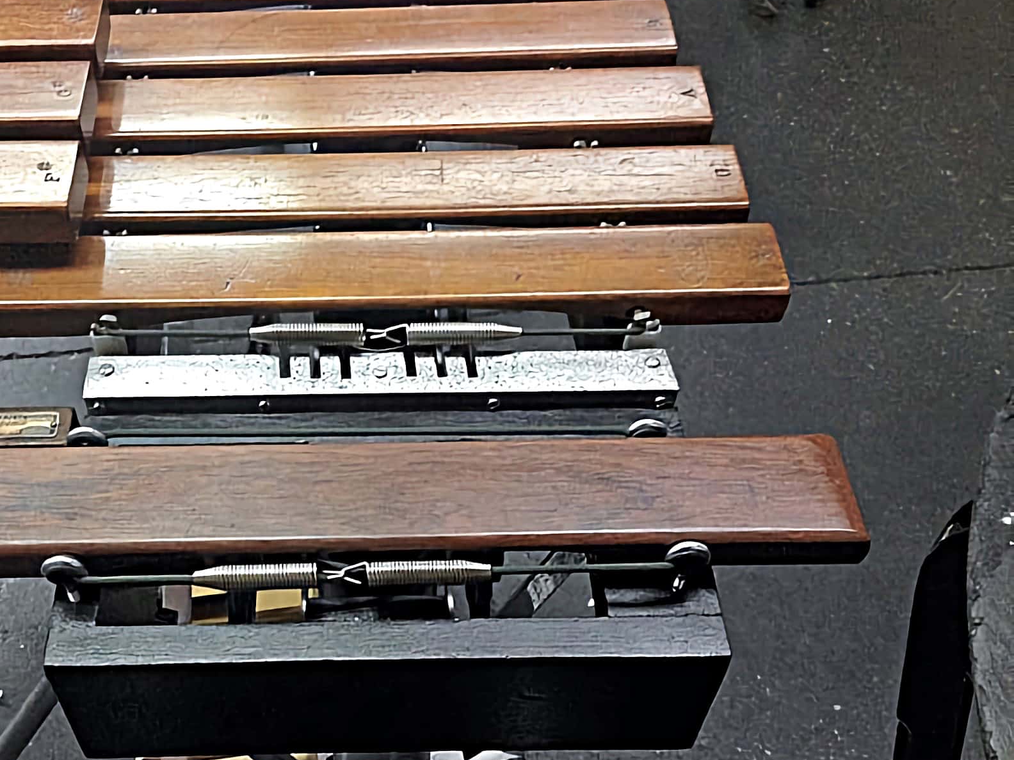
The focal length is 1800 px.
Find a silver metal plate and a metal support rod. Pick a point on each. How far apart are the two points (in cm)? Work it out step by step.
Silver metal plate: at (382, 381), depth ≈ 97.8 cm
Metal support rod: at (376, 572), depth ≈ 88.5 cm
Gap across the image ≈ 9.8 cm
Depth gap = 97.8 − 88.5 = 9.3 cm
Total distance = √(gap across the image² + depth gap²) = √(9.8² + 9.3²) = 13.5 cm
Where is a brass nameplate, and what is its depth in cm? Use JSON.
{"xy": [5, 427], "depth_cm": 97.7}
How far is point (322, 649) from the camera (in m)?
0.88
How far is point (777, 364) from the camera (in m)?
1.82
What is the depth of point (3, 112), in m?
1.06
